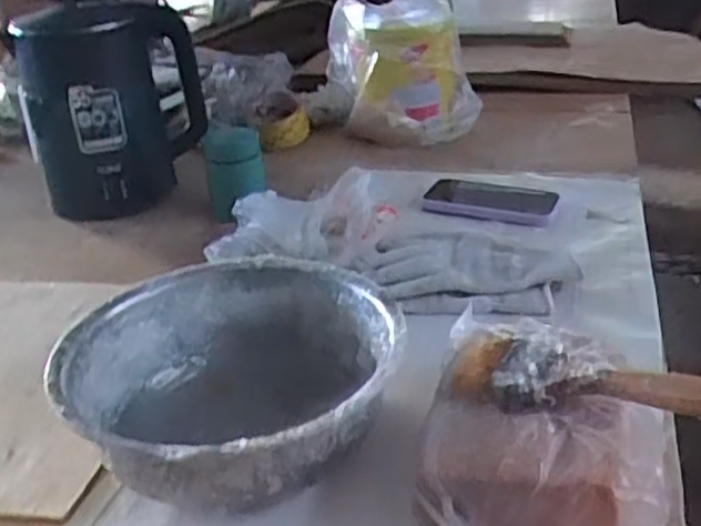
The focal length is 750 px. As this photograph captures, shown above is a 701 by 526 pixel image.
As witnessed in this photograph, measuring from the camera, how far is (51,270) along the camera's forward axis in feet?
2.676

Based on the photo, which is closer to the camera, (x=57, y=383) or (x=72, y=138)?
(x=57, y=383)

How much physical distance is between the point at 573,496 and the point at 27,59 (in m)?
0.727

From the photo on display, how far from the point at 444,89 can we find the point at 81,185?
510 mm

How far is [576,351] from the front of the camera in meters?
0.480

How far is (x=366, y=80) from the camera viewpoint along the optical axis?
1.076 meters

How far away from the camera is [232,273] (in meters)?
0.591

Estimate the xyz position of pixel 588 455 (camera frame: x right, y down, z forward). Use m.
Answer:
(0.126, 0.102, 0.395)

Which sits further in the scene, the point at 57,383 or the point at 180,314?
the point at 180,314

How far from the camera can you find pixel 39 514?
18.64 inches

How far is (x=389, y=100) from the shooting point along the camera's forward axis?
1.070 m

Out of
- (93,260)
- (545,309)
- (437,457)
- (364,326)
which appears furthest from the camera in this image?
(93,260)

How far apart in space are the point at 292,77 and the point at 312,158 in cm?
29.9

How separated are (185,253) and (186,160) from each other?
0.213 m

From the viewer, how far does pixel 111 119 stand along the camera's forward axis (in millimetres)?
863

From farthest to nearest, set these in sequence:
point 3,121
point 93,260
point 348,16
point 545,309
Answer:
point 3,121 > point 348,16 > point 93,260 > point 545,309

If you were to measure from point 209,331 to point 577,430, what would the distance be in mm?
294

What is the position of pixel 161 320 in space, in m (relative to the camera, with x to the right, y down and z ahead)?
(-0.141, 0.042, 0.574)

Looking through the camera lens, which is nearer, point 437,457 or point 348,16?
point 437,457

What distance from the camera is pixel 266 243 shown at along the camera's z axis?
73.6 centimetres

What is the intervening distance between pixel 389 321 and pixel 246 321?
0.137m

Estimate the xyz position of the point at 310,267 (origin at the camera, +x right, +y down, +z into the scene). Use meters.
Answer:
(-0.031, 0.004, 0.581)

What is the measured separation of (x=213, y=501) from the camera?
17.05 inches
